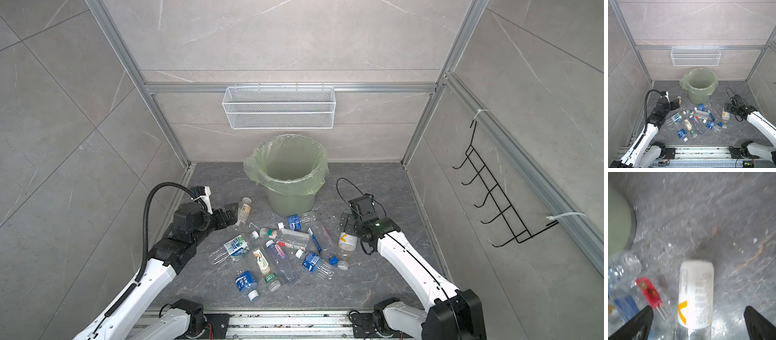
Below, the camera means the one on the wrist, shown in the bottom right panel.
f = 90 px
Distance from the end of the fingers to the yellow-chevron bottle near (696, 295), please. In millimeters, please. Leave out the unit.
63
